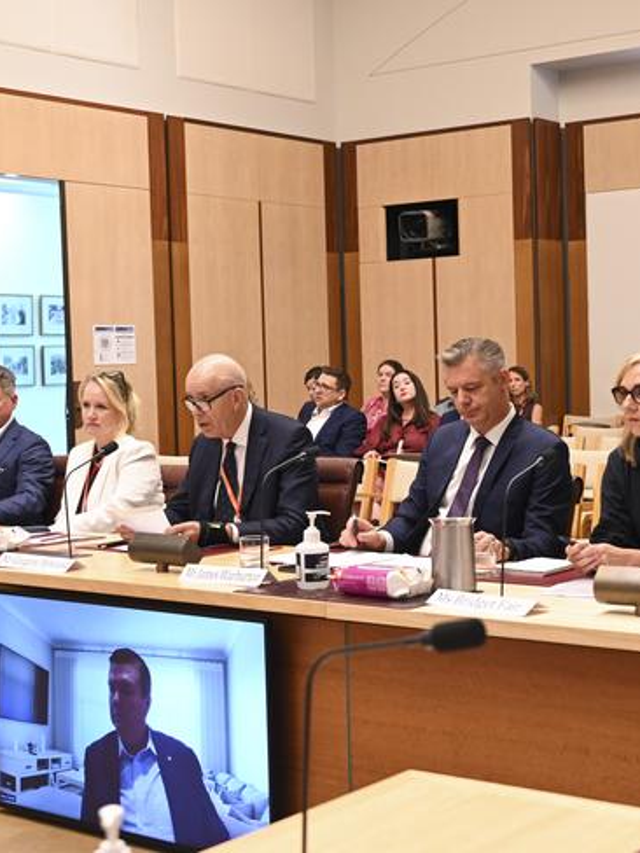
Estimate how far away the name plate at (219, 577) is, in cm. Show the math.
Edges: (179, 574), (270, 580)
Actual size ≈ 24.1 cm
Size in pixels = √((270 − 179)² + (580 − 574)²) = 91 px
Focal length ≈ 1410 px
Depth = focal length × actual size ÷ size in pixels = 1410 × 24.1 ÷ 91 = 373.4 cm
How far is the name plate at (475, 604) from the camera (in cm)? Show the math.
Edges: (427, 599), (535, 609)
Actual size ≈ 25.1 cm
Size in pixels = √((535 − 427)² + (609 − 599)²) = 108 px
Depth = focal length × actual size ÷ size in pixels = 1410 × 25.1 ÷ 108 = 327.7 cm
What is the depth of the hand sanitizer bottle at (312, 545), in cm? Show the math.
Edges: (311, 511), (313, 589)
Actual size ≈ 20.2 cm
Size in pixels = √((313 − 311)² + (589 − 511)²) = 78 px
Depth = focal length × actual size ÷ size in pixels = 1410 × 20.2 ÷ 78 = 365.2 cm
